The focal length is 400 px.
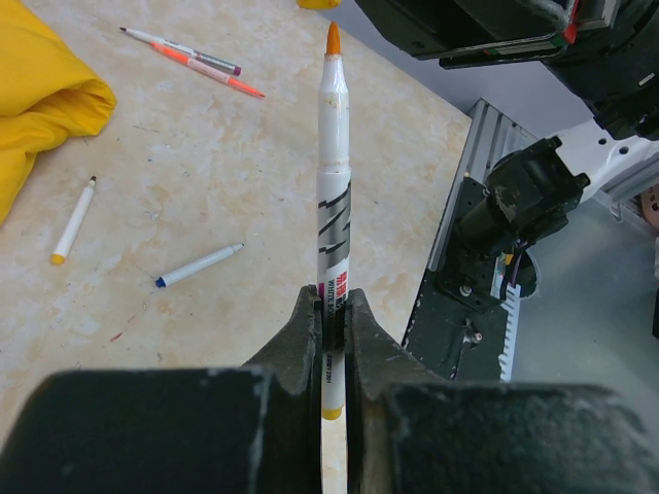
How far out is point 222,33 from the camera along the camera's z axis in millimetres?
514

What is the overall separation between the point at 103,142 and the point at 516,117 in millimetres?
637

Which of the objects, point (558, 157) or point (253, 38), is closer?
point (558, 157)

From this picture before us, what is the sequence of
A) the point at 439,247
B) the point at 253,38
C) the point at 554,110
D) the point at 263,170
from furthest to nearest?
the point at 554,110 > the point at 253,38 > the point at 439,247 > the point at 263,170

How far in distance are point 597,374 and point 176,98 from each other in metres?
0.59

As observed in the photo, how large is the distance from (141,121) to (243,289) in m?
0.20

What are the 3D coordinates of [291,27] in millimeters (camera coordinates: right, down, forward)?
(-62, -320, 580)

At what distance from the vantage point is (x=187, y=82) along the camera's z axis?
1.480 ft

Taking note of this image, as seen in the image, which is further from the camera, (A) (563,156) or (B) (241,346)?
(A) (563,156)

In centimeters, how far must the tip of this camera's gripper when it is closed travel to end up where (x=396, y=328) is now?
27.5

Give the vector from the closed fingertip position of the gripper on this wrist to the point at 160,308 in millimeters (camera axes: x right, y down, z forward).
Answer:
(-143, 30, 178)

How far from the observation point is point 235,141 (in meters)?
0.44

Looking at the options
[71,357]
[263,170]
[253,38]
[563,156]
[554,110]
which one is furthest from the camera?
[554,110]

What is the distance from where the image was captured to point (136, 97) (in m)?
0.41

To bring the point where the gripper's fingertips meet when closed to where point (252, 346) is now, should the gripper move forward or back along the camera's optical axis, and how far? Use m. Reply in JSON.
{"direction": "forward", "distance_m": 0.194}

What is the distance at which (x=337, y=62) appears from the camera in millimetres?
97

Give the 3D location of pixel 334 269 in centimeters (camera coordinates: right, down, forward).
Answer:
(0.0, 0.6, 12.0)

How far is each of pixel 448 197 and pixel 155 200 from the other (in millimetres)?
362

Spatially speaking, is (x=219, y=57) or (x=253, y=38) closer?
(x=219, y=57)

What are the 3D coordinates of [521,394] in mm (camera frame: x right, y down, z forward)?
(16, 12, 34)

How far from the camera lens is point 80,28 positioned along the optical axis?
0.43m

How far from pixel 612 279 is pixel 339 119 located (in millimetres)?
651

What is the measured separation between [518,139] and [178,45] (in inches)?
21.48

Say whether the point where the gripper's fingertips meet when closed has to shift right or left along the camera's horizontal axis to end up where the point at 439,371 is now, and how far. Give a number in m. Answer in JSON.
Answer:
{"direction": "right", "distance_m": 0.104}

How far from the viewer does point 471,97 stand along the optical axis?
0.70 metres

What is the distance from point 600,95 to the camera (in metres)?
0.21

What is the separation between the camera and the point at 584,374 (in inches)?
18.92
